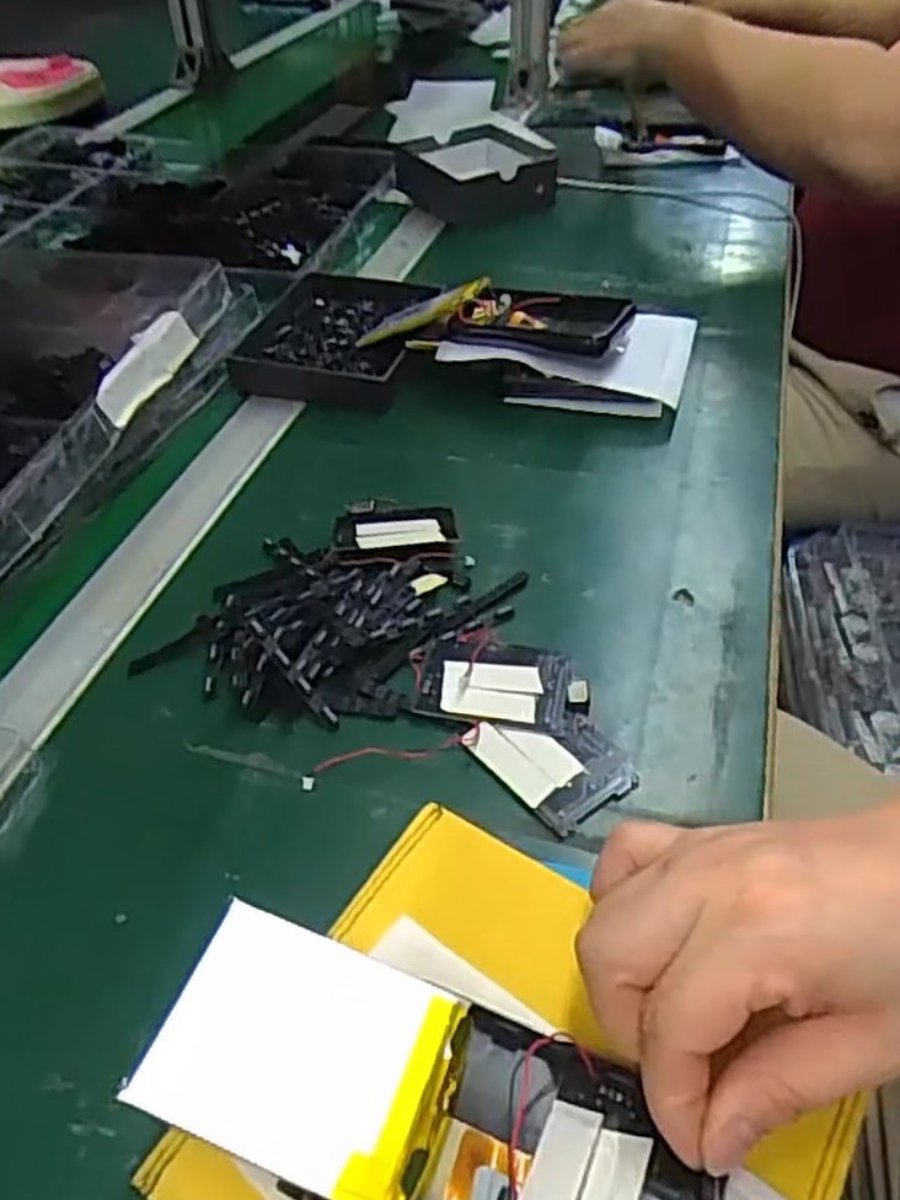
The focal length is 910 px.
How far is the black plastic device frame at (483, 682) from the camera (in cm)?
40.1
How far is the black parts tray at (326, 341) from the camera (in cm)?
63.5
